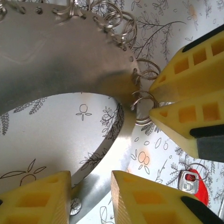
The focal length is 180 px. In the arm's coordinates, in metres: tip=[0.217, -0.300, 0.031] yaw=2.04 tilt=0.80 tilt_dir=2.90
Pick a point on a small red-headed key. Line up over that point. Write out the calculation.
Small red-headed key: pixel (197, 190)
Where the gripper would land: (74, 173)
Offset right in the picture ≈ 0.132 m
Offset up in the picture ≈ -0.033 m
Picture right, in the arm's axes = (cos(yaw), sin(yaw)) = (cos(2.04), sin(2.04)) = (-0.452, 0.892)
Picture up, in the arm's axes = (-sin(yaw), cos(yaw)) = (-0.892, -0.452)
Move = offset right * picture right + offset up * picture up = 0.132 * (-0.452, 0.892) + (-0.033) * (-0.892, -0.452) = (-0.030, 0.133) m
New position = tip + move = (0.217, -0.300) + (-0.030, 0.133) = (0.187, -0.167) m
Length of the move = sqrt((-0.030)^2 + 0.133^2) = 0.136 m
Already lined up (within 0.02 m)? 0.136 >= 0.02, so no
